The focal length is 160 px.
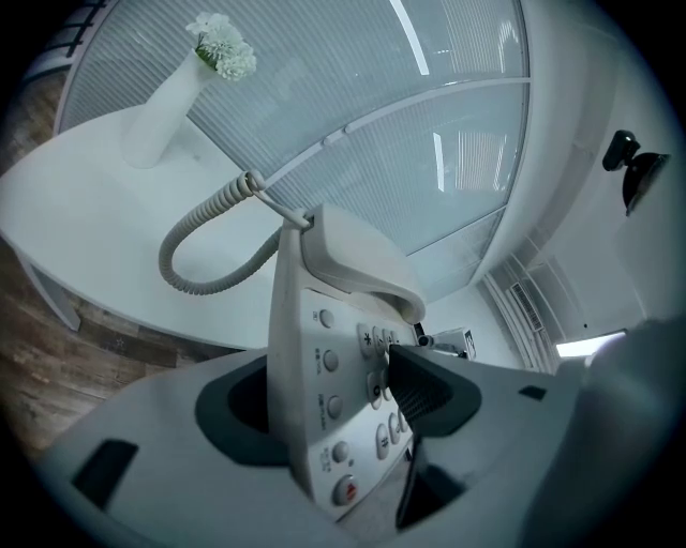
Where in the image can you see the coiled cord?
[169,249]

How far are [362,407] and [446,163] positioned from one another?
101.3 centimetres

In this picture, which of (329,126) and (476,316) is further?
(476,316)

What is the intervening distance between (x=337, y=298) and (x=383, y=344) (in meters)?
0.046

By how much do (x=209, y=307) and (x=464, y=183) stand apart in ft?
4.224

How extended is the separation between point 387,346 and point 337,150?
682mm

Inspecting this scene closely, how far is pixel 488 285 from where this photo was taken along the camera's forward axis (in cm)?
267.3

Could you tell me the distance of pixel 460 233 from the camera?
1224 millimetres

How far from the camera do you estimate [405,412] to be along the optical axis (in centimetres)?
6.8

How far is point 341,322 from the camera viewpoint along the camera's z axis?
75mm

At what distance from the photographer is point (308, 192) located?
66.1 centimetres

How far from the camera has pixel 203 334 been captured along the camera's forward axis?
202 millimetres

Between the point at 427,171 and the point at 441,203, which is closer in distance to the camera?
the point at 427,171

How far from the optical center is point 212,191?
320mm

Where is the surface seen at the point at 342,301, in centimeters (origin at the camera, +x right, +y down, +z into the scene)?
(-0.1, 1.5, 8.2)

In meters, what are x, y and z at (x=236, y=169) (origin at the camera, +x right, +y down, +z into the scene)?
(-0.360, -0.346, 0.429)

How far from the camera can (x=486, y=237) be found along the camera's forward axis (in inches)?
55.67

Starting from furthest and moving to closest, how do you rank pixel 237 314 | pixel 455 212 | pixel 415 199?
pixel 455 212, pixel 415 199, pixel 237 314
